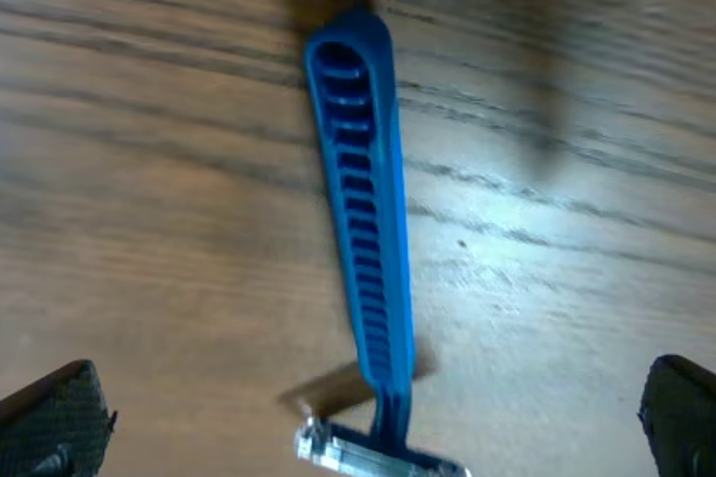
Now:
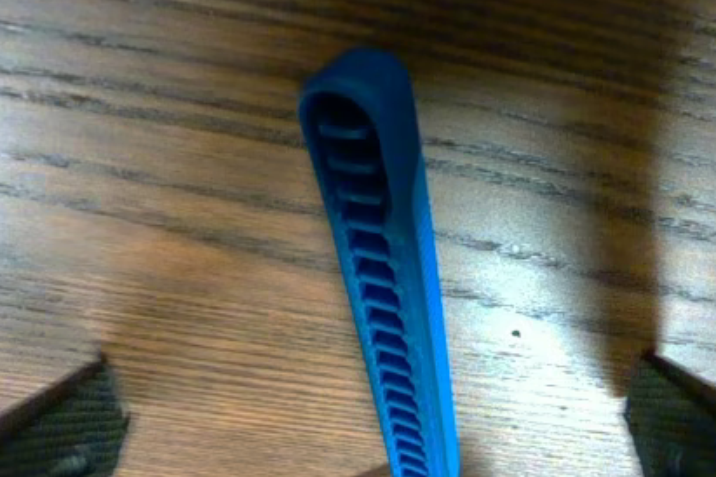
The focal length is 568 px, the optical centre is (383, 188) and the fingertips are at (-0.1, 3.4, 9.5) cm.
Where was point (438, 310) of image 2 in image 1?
[403, 223]
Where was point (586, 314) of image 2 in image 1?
[516, 226]
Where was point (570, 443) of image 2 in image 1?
[502, 337]
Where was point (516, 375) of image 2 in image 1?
[461, 279]
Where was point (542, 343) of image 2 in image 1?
[481, 252]
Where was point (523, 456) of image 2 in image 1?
[464, 351]
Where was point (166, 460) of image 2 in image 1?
[159, 368]
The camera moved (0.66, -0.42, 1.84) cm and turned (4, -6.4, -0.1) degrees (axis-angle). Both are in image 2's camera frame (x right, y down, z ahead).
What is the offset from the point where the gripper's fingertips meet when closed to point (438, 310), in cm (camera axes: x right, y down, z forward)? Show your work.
Match in image 1: (403, 223)
Lens distortion: small
Corrected for the turn = (403, 223) rotated by (-4, 6.4, 0.1) degrees = (467, 264)
Shift in y = 264 - 310 = -46 px
Pixels from centre = 264 - 188 = 76 px
Depth = (focal length · move down - pixels from centre · move ahead) / shift = (568 · (-0.42) - 76 · 1.84) / (-46) = (-238.56 - 139.84) / (-46) = -378.4 / (-46) = 8.2 cm
Right of the camera = (x - centre x) · depth / focal length = (438 - 383) · 8.2 / 568 = 0.8 cm
Down from the camera = (y - centre y) · depth / focal length = (310 - 188) · 8.2 / 568 = 1.8 cm
From the fingertips = (right, down, depth) - fingertips = (0.8, 1.8, 8.2) - (-0.1, 3.4, 9.5) = (0.9, -1.6, -1.3) cm
Between the fingers? no
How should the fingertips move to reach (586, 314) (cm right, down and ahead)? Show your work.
Match in image 1: (516, 226)
Lens distortion: small
Corrected for the turn = (516, 226) rotated by (-4, 6.4, 0.1) degrees = (586, 268)
Shift in y = 268 - 314 = -46 px
Pixels from centre = 268 - 188 = 80 px
Depth = (focal length · move down - pixels from centre · move ahead) / shift = (568 · (-0.42) - 80 · 1.84) / (-46) = (-238.56 - 147.2) / (-46) = -385.76 / (-46) = 8.4 cm
Right of the camera = (x - centre x) · depth / focal length = (586 - 383) · 8.4 / 568 = 3.0 cm
Down from the camera = (y - centre y) · depth / focal length = (314 - 188) · 8.4 / 568 = 1.9 cm
From the fingertips = (right, down, depth) - fingertips = (3.0, 1.9, 8.4) - (-0.1, 3.4, 9.5) = (3.1, -1.5, -1.1) cm
Between the fingers? no
